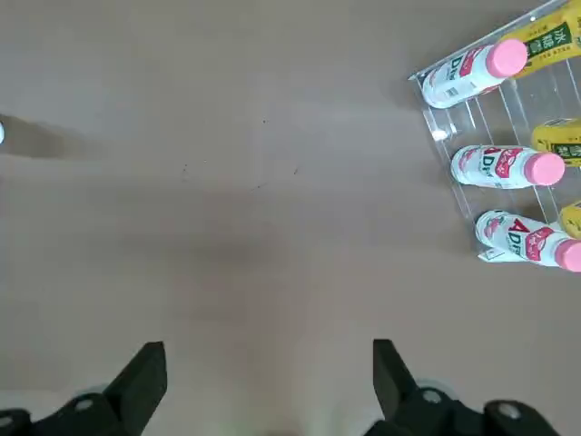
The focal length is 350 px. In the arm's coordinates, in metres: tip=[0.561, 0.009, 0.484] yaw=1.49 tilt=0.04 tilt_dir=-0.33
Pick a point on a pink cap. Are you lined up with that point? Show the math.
Pink cap: pixel (507, 56)
Spot straight below the gripper: (290, 207)
Error right in the picture ≈ 0.252 m
Error up in the picture ≈ 0.198 m
Picture right, in the arm's axes = (cos(yaw), sin(yaw)) = (cos(1.49), sin(1.49)) = (0.081, 0.997)
Picture up, in the arm's axes = (-sin(yaw), cos(yaw)) = (-0.997, 0.081)
Move = error right · picture right + error up · picture up = 0.252 · (0.081, 0.997) + 0.198 · (-0.997, 0.081) = (-0.177, 0.267) m
Goal = tip + move = (0.561, 0.009) + (-0.177, 0.267) = (0.384, 0.276) m
Distance to move = √((-0.177)² + 0.267²) = 0.320 m
Lined up (within 0.02 m)? 0.320 ≥ 0.02, so no
